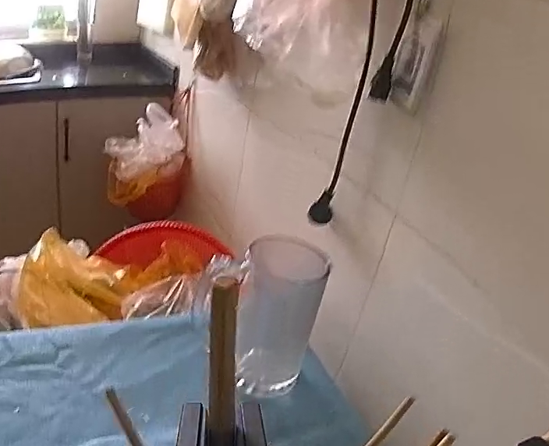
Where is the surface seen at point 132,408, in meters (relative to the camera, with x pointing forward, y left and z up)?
(0.426, 0.136, -0.179)

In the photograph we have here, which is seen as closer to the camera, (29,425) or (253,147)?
(29,425)

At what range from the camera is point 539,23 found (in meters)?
0.379

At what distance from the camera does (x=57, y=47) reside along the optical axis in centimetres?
157.6

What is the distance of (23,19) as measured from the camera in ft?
5.041

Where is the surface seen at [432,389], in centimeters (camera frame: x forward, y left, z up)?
(53.3, -19.5, -19.4)

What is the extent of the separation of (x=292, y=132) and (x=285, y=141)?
0.029 meters

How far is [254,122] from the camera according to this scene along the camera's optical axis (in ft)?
3.028

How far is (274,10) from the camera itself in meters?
0.578

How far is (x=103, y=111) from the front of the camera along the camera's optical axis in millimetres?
1289

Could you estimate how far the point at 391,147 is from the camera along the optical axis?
588 mm

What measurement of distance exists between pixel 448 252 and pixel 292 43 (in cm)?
32.6

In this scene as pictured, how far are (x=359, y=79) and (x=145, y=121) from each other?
70.6 centimetres

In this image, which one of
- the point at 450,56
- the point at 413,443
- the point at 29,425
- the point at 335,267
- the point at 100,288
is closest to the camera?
the point at 29,425

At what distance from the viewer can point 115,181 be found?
1.202m

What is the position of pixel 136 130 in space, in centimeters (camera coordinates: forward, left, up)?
(135.6, 39.9, 28.0)

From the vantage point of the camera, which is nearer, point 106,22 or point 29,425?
point 29,425

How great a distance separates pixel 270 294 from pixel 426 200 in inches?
9.11

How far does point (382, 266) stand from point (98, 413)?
1.294ft

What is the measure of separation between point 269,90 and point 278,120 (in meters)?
0.065

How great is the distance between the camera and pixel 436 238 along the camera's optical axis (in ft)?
1.742

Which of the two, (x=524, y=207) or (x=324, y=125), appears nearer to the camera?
(x=524, y=207)

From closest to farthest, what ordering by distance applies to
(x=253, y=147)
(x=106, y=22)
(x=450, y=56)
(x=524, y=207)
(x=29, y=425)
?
(x=29, y=425) < (x=524, y=207) < (x=450, y=56) < (x=253, y=147) < (x=106, y=22)
